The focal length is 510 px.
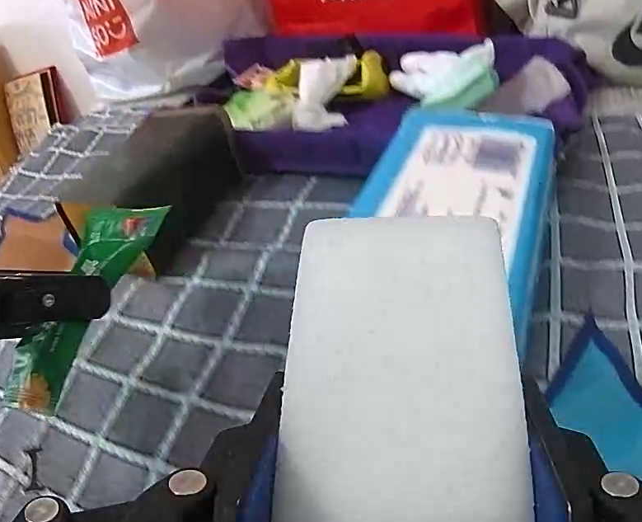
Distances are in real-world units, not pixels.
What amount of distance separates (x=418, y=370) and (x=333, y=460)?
0.085 feet

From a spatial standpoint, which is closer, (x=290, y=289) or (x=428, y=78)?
(x=290, y=289)

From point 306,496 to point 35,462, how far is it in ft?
0.725

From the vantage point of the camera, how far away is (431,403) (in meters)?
0.099

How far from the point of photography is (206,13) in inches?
19.69

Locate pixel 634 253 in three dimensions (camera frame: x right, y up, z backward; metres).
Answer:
(0.175, 0.004, -0.247)

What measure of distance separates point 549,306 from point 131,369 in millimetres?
228

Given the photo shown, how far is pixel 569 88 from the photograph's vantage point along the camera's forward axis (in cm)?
31.4

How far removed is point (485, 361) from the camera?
102mm

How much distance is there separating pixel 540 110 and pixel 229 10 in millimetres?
370

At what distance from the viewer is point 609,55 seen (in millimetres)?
386

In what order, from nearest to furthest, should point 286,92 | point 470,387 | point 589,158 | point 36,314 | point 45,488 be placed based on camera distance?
point 470,387 < point 36,314 < point 45,488 < point 589,158 < point 286,92

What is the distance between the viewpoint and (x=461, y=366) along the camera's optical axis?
102 millimetres

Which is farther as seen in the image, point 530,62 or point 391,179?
point 530,62

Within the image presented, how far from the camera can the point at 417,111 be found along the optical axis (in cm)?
29.4

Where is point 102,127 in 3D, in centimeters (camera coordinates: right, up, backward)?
(-25.9, 15.2, -54.1)

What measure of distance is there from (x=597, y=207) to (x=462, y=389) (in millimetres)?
241

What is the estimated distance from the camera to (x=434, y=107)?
312mm

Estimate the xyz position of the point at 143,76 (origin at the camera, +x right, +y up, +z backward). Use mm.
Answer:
(-214, 212, -545)

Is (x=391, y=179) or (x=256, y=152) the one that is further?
(x=256, y=152)

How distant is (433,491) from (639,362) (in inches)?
6.61

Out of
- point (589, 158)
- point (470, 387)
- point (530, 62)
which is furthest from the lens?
point (530, 62)

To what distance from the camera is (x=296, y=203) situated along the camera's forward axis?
350 mm
